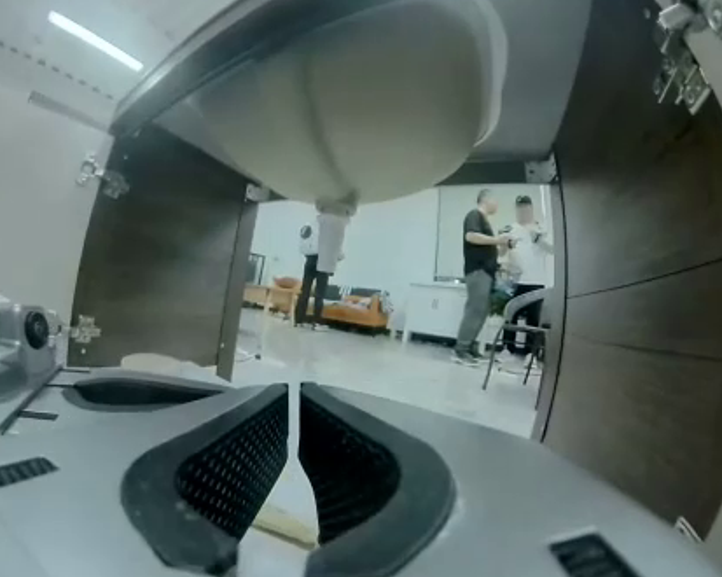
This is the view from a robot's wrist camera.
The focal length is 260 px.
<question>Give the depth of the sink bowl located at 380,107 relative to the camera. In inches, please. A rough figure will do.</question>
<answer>11 in</answer>
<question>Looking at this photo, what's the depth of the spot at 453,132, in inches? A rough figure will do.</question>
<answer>13 in</answer>
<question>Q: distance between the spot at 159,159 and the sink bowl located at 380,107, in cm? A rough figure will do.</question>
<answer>48 cm</answer>
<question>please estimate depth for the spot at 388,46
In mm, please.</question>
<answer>222 mm</answer>
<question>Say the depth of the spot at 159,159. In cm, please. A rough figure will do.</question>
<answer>42 cm</answer>
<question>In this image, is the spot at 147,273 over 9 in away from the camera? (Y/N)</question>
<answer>Y</answer>
